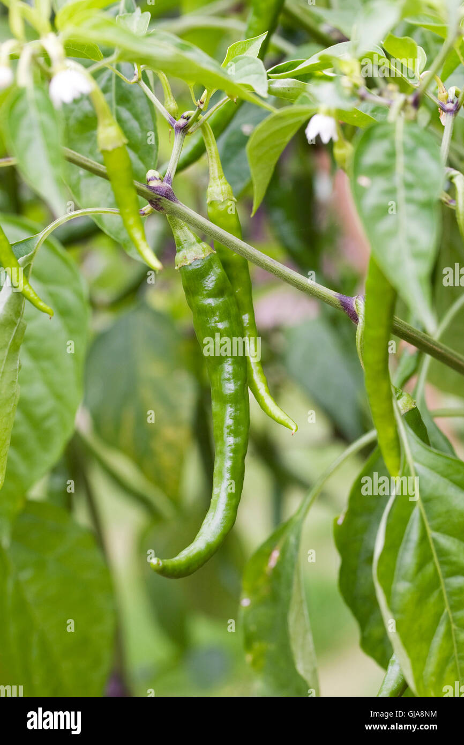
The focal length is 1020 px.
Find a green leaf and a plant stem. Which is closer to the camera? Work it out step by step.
Green leaf: at (362, 558), depth ~ 36.0 cm
Plant stem: at (72, 217), depth ~ 28.8 cm
Depths: 28.8 < 36.0
Answer: plant stem
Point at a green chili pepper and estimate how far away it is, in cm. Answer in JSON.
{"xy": [223, 393], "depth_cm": 29.2}
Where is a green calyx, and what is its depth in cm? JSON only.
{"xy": [215, 170], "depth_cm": 29.4}
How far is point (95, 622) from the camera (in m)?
0.440
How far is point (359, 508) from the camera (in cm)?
36.3
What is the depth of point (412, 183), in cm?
23.8
